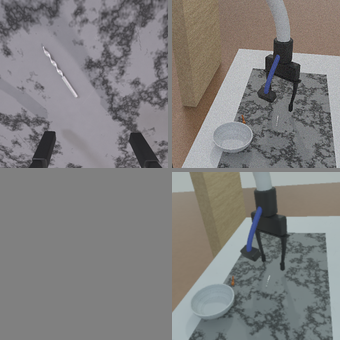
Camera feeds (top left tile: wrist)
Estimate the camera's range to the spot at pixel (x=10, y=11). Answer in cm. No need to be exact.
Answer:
9
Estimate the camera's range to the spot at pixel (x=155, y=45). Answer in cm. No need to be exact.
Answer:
9
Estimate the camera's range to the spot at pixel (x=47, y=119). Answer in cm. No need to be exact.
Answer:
12
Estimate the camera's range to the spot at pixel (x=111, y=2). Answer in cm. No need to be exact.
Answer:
8
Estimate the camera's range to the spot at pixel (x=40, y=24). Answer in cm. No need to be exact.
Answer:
9
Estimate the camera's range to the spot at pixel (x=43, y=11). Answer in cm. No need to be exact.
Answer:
9
